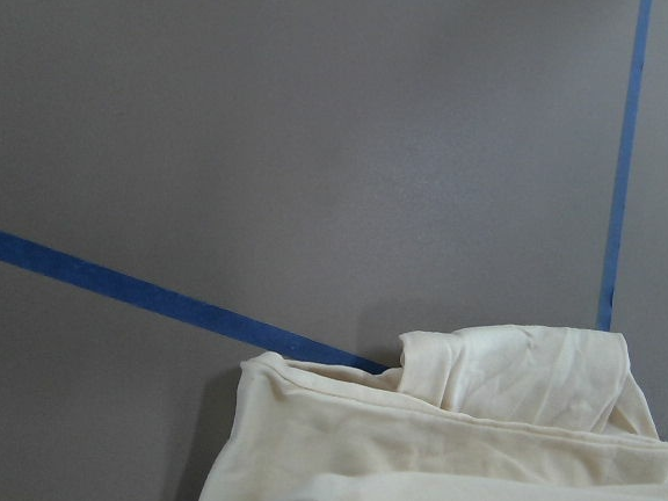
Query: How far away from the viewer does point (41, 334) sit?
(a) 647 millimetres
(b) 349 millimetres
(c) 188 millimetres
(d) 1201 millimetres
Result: (c)
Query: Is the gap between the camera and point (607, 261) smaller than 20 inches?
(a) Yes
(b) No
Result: (a)
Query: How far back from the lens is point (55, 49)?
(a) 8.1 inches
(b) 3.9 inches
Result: (a)
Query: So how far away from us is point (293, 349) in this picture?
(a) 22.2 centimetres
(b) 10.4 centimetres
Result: (a)
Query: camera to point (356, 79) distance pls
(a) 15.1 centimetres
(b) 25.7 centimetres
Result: (b)
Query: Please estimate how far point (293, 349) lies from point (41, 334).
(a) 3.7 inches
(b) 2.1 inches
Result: (a)
